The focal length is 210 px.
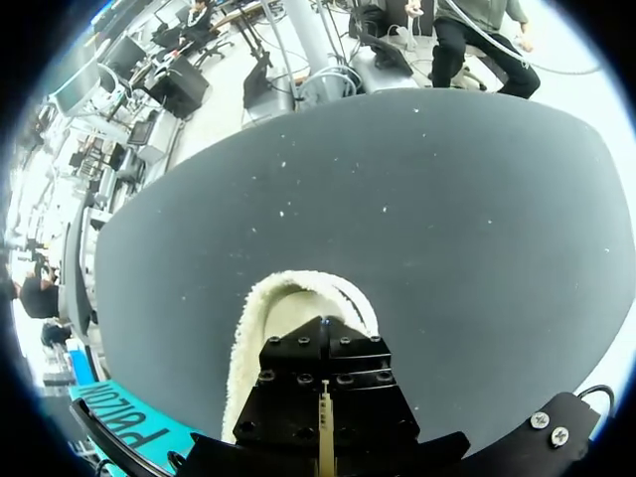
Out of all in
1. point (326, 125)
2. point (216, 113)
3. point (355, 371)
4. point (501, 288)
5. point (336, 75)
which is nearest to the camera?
point (355, 371)

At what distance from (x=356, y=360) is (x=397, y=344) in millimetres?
66

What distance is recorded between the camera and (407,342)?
122 millimetres

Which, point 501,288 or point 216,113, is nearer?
point 501,288

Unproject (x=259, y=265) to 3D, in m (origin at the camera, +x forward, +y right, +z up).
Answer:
(0.155, -0.049, -0.016)

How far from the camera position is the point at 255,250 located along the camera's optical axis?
0.157 metres

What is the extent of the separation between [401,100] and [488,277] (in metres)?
0.166

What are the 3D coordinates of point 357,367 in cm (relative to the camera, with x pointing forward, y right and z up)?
(7.3, 1.3, -4.9)

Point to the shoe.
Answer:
(260,333)

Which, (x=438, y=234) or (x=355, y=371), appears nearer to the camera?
(x=355, y=371)

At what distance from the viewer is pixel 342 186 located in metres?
0.149

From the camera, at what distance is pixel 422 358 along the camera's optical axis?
118mm

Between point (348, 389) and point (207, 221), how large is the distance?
0.590ft

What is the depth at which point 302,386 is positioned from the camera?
0.064 metres

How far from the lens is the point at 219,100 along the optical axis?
4.286 ft

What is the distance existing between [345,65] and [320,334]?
3.617 feet

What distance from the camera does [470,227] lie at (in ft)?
0.404

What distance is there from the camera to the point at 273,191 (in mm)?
162
